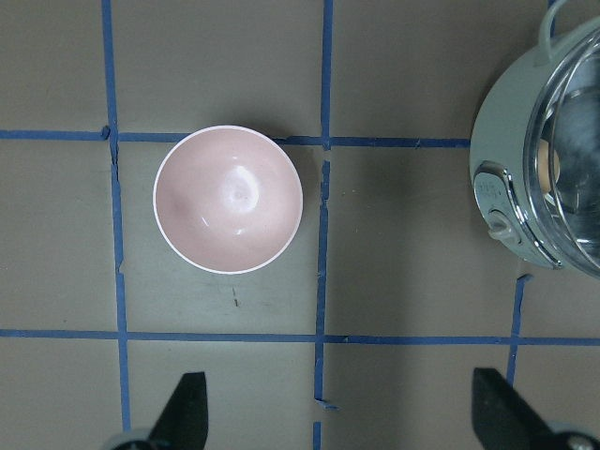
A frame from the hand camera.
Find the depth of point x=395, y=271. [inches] 20.4 in.
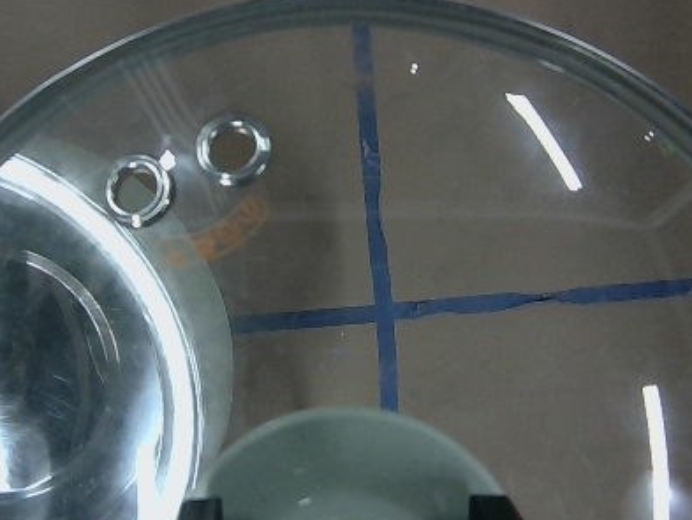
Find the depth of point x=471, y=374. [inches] 18.3 in.
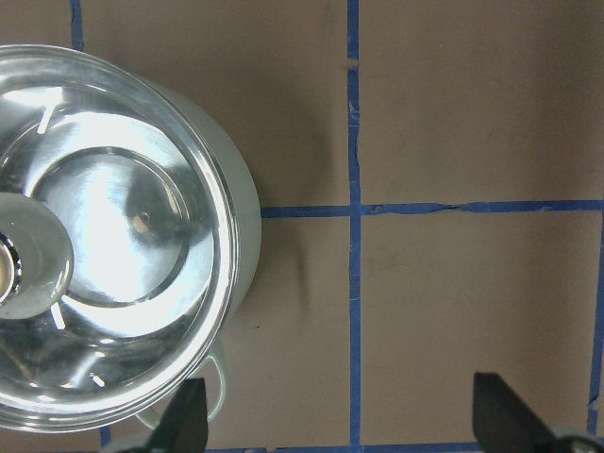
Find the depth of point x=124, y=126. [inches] 13.0 in.
